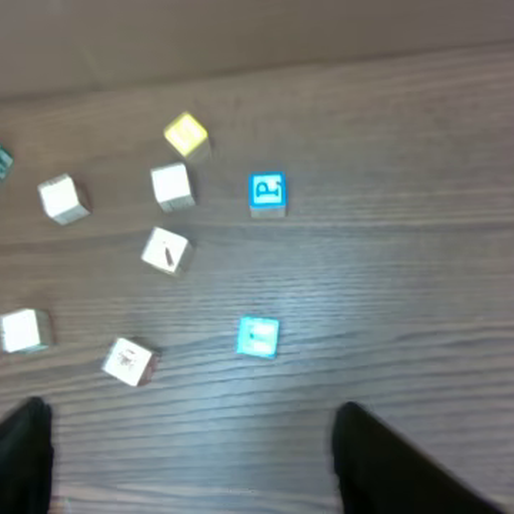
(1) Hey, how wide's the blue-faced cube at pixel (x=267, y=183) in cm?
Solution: 3.1 cm
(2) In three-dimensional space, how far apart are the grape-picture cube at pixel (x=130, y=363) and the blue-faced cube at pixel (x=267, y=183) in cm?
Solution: 18.5 cm
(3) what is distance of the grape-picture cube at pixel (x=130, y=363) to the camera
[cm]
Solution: 37.2 cm
